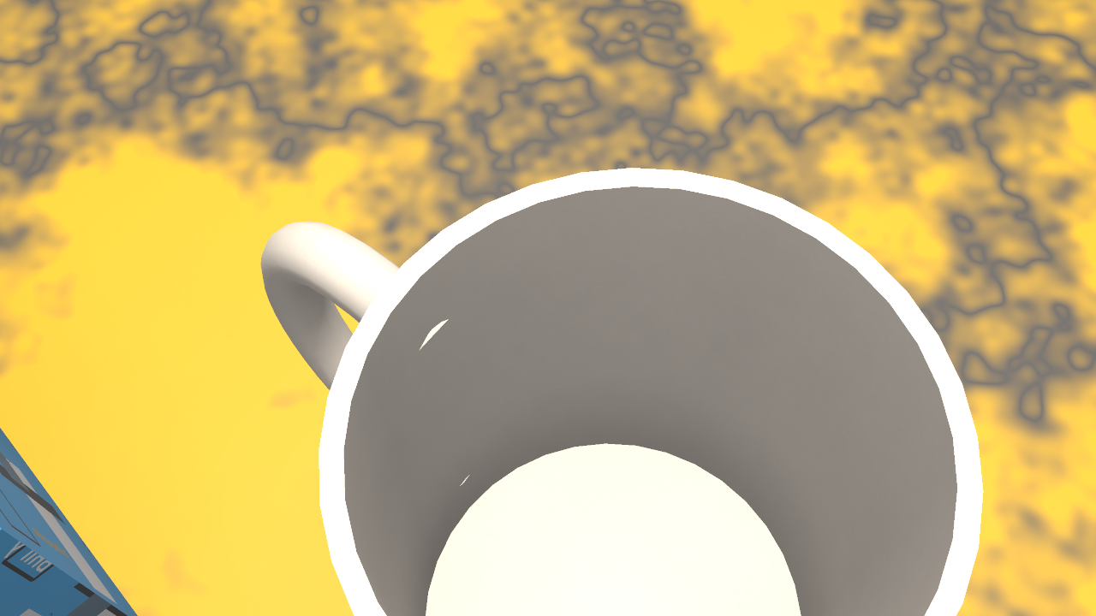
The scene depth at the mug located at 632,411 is 23 centimetres.
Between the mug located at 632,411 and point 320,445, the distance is 10 centimetres.
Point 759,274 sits 17 centimetres from the camera.
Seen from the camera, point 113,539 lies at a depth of 24 centimetres.
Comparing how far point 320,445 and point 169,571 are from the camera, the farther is point 169,571.
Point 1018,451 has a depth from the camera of 25 centimetres.
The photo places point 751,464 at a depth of 23 centimetres.
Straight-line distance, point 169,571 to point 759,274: 14 centimetres.
